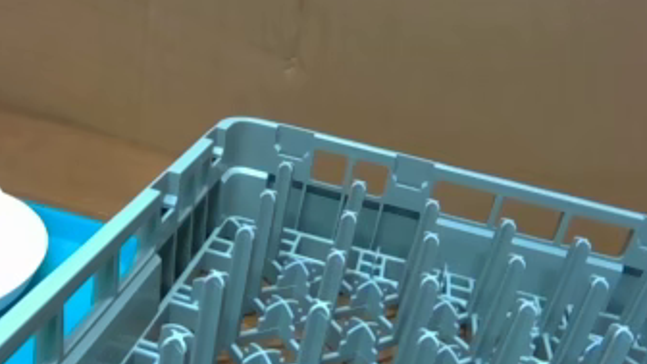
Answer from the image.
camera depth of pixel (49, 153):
606mm
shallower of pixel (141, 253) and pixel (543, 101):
Pixel (141, 253)
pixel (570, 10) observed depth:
528mm
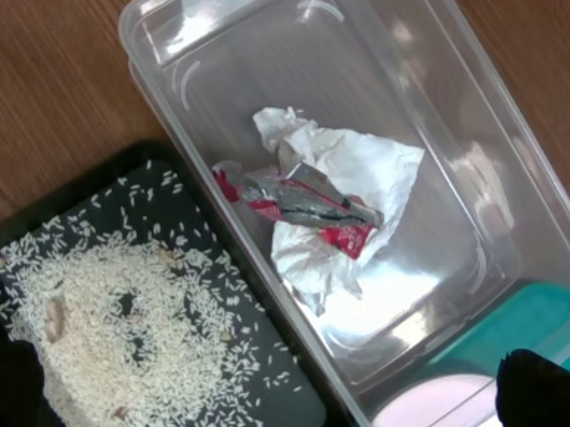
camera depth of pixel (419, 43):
349mm
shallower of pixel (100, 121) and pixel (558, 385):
Pixel (558, 385)
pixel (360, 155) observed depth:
354mm
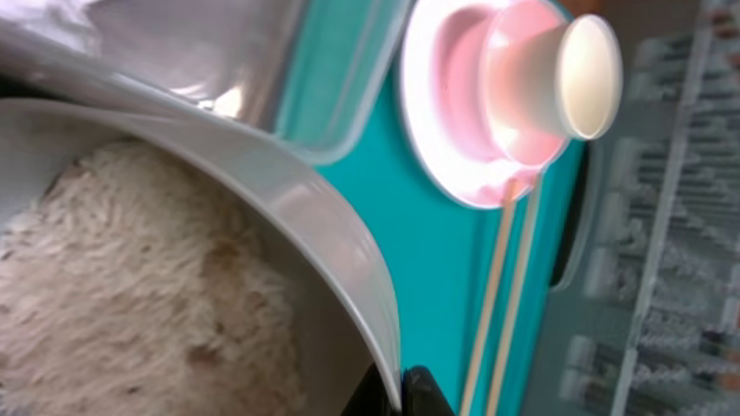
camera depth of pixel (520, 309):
417mm
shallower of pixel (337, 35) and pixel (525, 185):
Pixel (337, 35)
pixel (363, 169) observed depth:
301mm
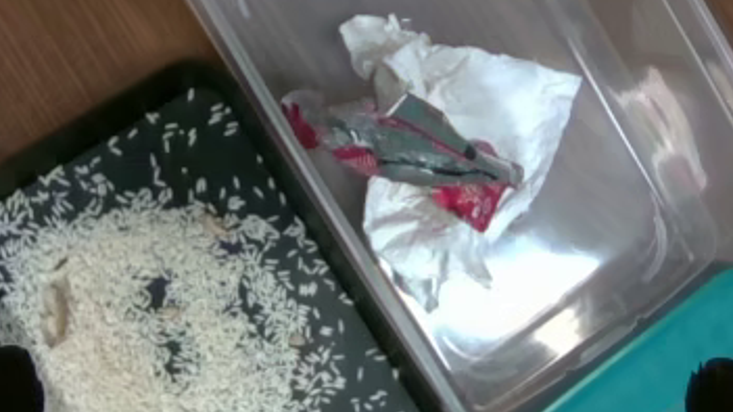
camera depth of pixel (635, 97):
387mm
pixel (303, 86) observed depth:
371mm
